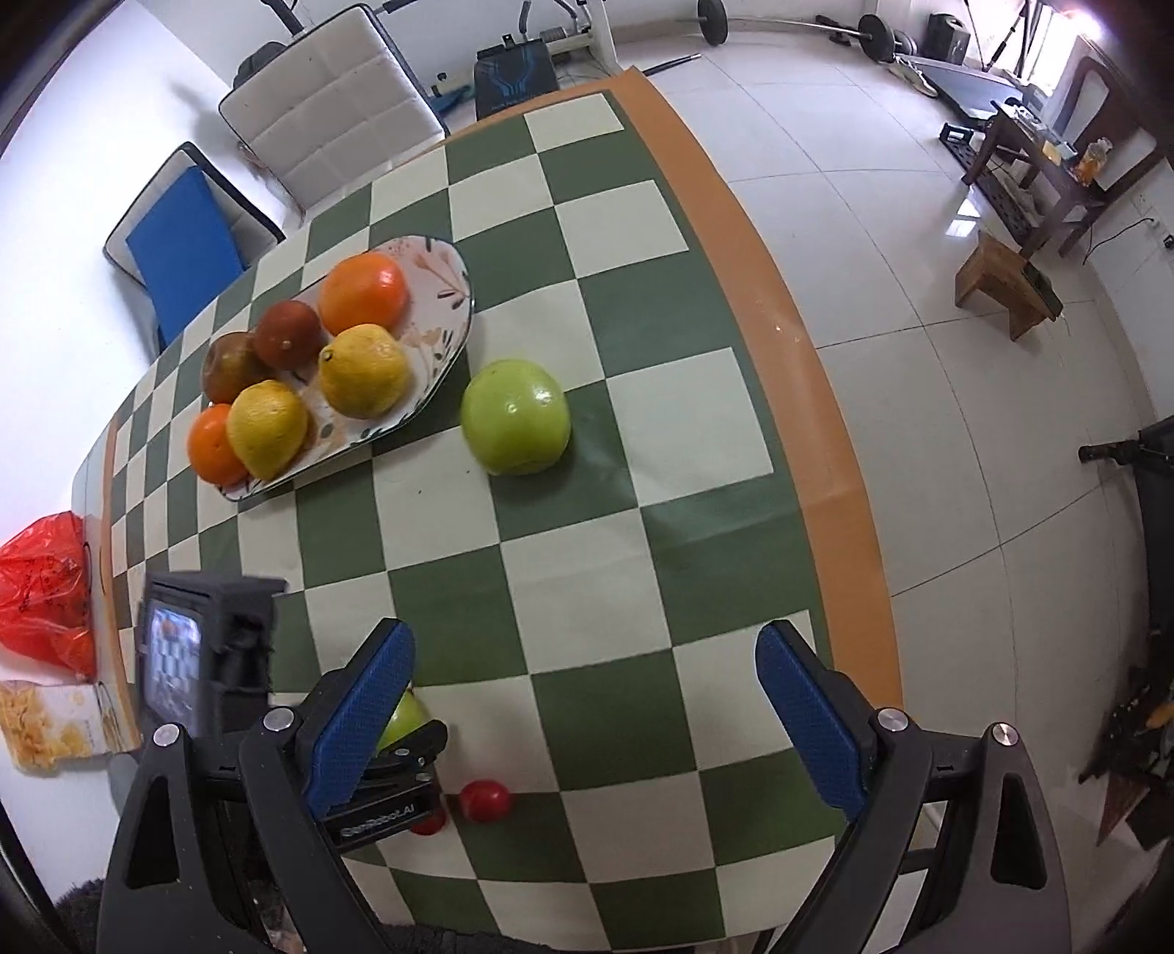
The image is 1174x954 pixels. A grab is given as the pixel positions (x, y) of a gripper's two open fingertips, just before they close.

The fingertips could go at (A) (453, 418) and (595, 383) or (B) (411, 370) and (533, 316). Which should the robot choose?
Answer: A

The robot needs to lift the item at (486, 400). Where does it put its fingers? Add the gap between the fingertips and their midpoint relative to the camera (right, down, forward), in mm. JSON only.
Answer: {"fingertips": [[475, 482], [572, 373]], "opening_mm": 79, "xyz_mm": [-32, -38, 239]}

